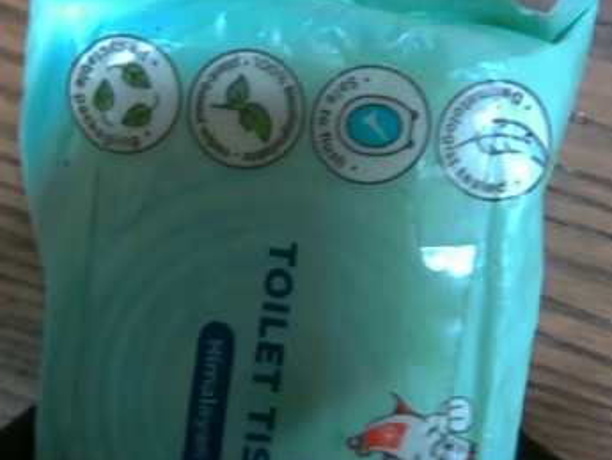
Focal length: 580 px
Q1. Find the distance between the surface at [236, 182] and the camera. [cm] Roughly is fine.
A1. 6

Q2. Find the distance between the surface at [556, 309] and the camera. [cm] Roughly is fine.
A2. 10

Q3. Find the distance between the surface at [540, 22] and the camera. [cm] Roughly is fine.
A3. 8

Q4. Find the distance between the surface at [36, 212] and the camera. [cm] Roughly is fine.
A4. 7

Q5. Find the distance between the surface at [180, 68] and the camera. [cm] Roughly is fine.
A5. 6

